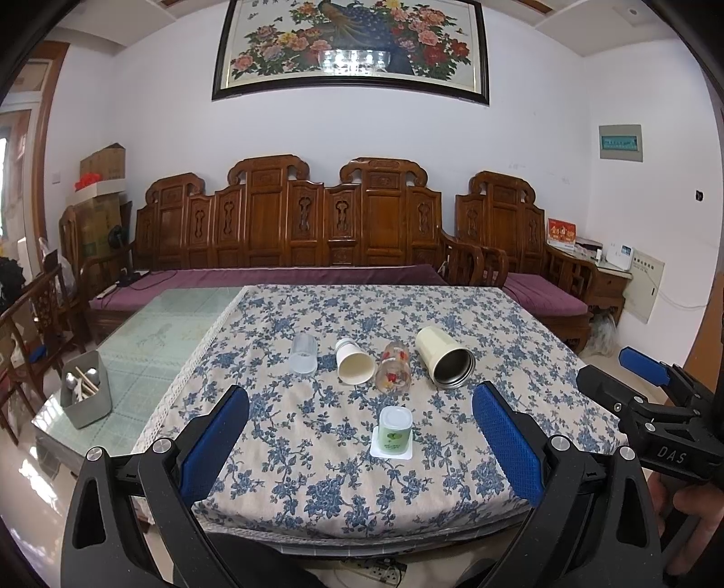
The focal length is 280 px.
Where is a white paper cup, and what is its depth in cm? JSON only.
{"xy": [355, 366], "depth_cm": 50.8}
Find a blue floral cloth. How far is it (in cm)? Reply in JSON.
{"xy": [300, 478], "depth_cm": 32.2}
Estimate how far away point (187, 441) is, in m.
0.070
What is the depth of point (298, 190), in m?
1.511
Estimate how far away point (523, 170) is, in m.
1.502
